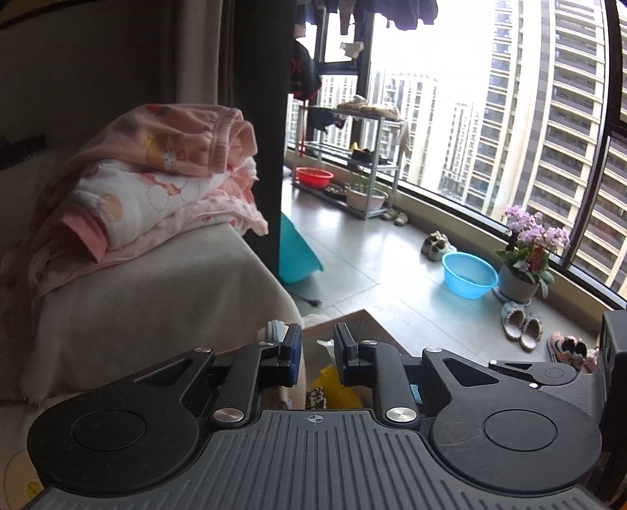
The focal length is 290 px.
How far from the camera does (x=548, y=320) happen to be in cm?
123.5

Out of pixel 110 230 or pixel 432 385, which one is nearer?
pixel 432 385

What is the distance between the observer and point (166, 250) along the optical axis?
27.4 cm

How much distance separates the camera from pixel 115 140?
0.249 meters

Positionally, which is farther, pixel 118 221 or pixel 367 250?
pixel 367 250

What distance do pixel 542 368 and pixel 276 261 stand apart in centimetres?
98.7

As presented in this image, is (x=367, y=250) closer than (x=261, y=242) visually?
No

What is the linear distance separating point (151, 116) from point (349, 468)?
0.384 metres

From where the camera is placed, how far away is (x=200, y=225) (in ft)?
1.041

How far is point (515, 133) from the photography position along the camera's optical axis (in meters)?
1.534

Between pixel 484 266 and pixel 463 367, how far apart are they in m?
1.682

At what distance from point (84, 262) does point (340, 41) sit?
2734 mm

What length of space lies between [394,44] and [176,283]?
99.29 inches

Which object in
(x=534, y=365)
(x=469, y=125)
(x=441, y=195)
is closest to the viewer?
(x=534, y=365)

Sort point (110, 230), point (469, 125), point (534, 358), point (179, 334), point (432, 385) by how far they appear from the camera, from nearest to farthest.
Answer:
point (432, 385) → point (110, 230) → point (179, 334) → point (534, 358) → point (469, 125)

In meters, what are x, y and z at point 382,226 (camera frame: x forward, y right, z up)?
(2.066, 0.488, 0.238)

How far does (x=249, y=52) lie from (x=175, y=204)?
56.6cm

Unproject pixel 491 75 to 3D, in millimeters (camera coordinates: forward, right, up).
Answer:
(1474, 1242, 1286)

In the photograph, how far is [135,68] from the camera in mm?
682

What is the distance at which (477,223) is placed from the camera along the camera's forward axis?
5.798ft

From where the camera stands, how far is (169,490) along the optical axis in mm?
36

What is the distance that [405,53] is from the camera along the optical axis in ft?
6.044

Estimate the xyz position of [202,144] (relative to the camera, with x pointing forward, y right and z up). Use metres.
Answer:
(0.298, -0.128, 0.129)
